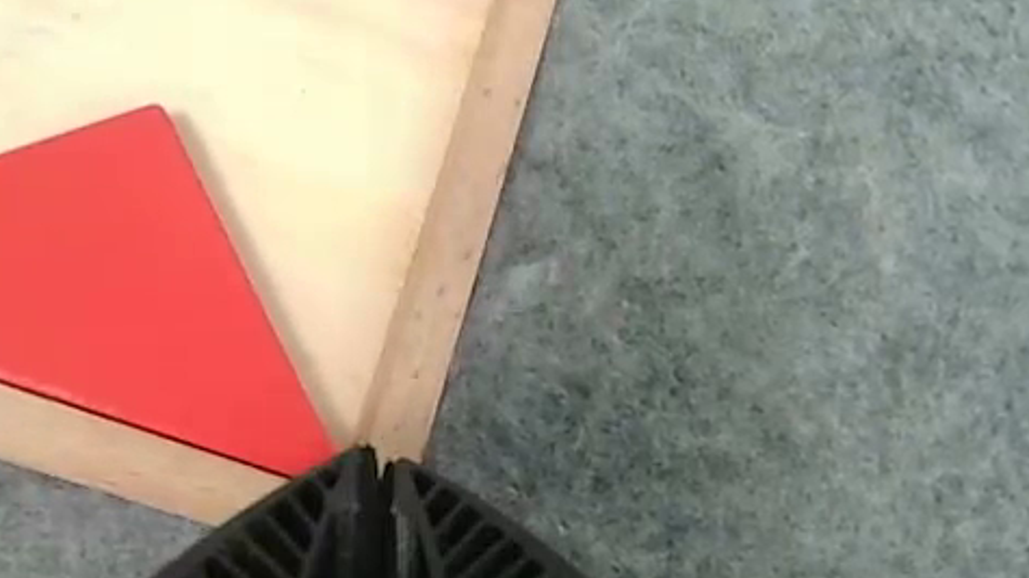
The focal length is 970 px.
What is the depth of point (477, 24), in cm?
18.8
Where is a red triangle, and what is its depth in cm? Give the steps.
Position in the image: (48, 317)
Edges: (24, 389), (114, 117)
Size in pixels = sqrt((114 - 24)^2 + (389 - 117)^2) = 287 px
Physical size: about 4.4 cm
Depth = focal length * physical size / size in pixels = 970 * 4.4 / 287 = 14.9 cm
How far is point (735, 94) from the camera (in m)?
0.20
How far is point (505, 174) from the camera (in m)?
0.18
